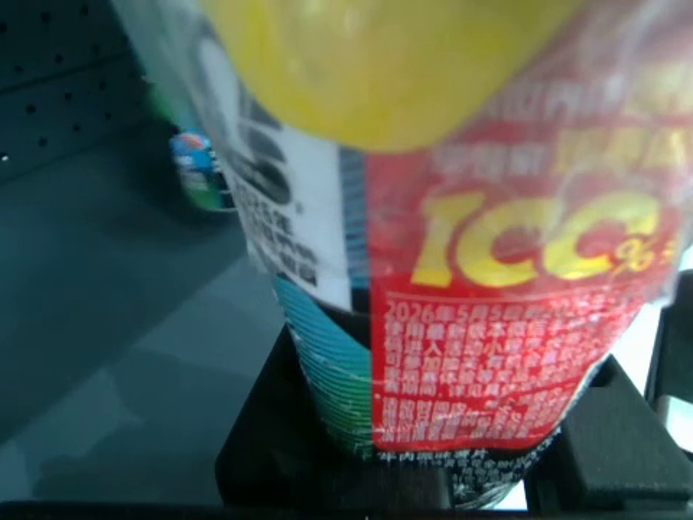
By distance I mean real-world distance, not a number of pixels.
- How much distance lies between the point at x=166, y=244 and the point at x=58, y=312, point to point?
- 2.9 inches
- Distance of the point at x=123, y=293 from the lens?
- 11.0 inches
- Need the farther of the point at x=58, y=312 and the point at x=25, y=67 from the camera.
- the point at x=25, y=67
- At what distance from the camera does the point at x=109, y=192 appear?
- 13.1 inches
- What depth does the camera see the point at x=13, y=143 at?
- 12.5 inches
